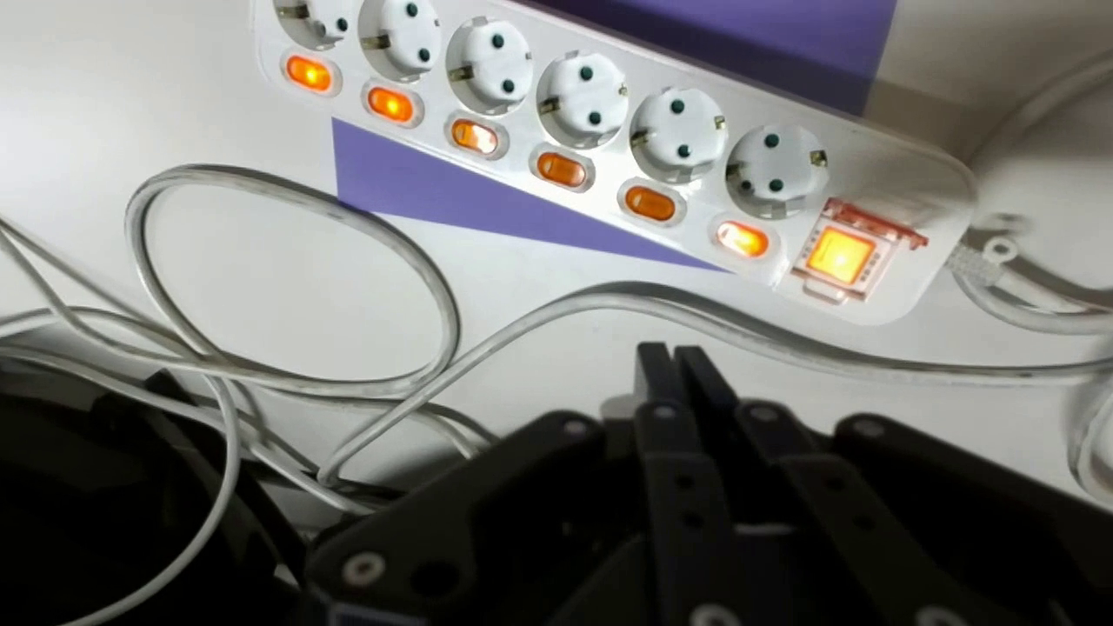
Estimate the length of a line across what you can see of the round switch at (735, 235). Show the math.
Actual size ≈ 2.3 cm
Opposite edges: (719, 227), (766, 251)
Size in pixels = √((766 − 719)² + (251 − 227)²) = 53 px
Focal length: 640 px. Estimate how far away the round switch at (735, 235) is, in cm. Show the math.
Distance from the camera = focal length × actual size / size in pixels = 640 × 2.3 / 53 = 27.8 cm
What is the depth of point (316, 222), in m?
0.37
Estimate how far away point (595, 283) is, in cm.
34.3
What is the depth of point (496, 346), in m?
0.37
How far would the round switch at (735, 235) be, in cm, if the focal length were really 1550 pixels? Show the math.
Distance from the camera = focal length × actual size / size in pixels = 1550 × 2.3 / 53 = 67.3 cm
